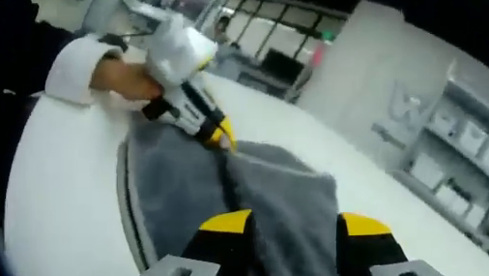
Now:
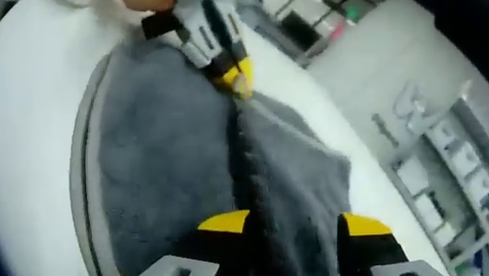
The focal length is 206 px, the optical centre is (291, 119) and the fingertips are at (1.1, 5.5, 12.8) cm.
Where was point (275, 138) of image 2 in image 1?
[256, 174]
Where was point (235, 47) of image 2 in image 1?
[214, 113]
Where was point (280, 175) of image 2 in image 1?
[267, 201]
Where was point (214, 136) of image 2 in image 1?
[212, 181]
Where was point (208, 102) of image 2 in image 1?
[204, 159]
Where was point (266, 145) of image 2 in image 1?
[249, 180]
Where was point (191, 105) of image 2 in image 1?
[193, 165]
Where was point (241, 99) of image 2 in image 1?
[228, 151]
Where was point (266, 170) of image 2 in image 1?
[253, 198]
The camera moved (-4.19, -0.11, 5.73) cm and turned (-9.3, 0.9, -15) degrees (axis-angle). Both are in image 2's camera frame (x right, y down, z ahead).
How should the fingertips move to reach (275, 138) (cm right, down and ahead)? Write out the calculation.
Same point in image 1: (256, 174)
Lens distortion: too large to triangulate
Estimated depth ≈ 17.7 cm
Right of the camera = (x - centre x) · depth / focal length = (275 - 291) · 17.7 / 206 = -1.4 cm
Down from the camera = (y - centre y) · depth / focal length = (138 - 119) · 17.7 / 206 = 1.6 cm
From the fingertips = (right, down, depth) - fingertips = (-1.4, 1.6, 17.7) - (1.1, 5.5, 12.8) = (-2.5, -3.9, 4.9) cm
Is that point where the fingertips would close? no
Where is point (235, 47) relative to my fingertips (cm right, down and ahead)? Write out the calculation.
Same point in image 1: (214, 113)
Lens distortion: too large to triangulate
Estimated depth ≈ 19.3 cm
Right of the camera ≈ -5.6 cm
Down from the camera ≈ -7.2 cm
From the fingertips = (right, down, depth) - fingertips = (-5.6, -7.2, 19.3) - (1.1, 5.5, 12.8) = (-6.7, -12.7, 6.5) cm
Is that point where the fingertips would close? no
